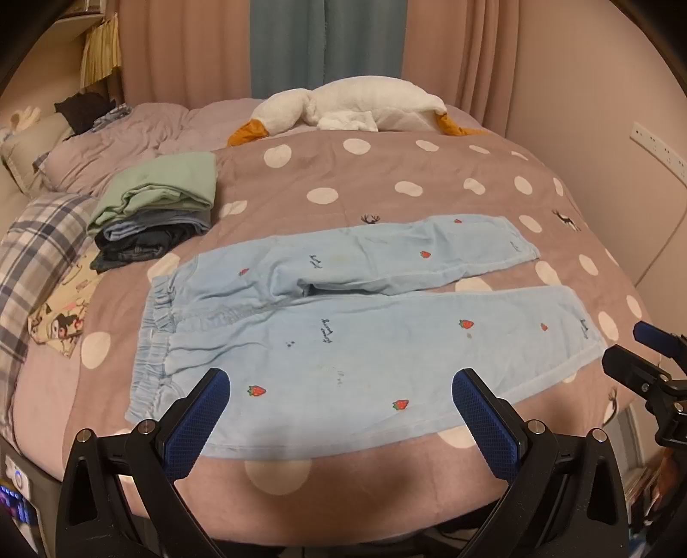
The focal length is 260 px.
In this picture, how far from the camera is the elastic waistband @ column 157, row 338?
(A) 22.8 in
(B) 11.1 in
(B) 11.1 in

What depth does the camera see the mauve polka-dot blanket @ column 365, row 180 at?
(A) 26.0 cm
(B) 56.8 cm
(B) 56.8 cm

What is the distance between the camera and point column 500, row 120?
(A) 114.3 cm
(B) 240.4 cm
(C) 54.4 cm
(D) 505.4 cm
(A) 114.3 cm

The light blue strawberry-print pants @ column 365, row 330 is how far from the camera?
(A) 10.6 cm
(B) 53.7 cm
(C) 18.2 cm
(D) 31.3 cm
(D) 31.3 cm

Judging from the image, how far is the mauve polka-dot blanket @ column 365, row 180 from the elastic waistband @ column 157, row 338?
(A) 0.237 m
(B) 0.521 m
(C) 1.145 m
(B) 0.521 m

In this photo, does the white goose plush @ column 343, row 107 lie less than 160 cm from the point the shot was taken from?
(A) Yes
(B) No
(A) Yes

